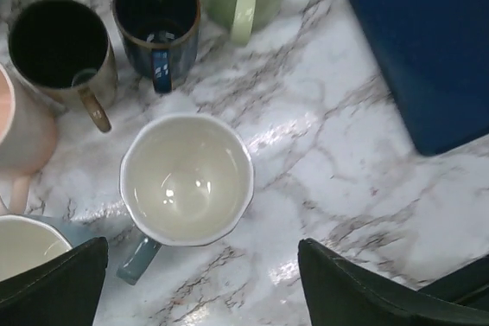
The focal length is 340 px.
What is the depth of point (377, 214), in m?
0.335
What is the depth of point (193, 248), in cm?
31.6
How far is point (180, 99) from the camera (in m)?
0.322
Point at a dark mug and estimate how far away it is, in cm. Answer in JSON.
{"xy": [157, 23], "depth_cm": 29.9}
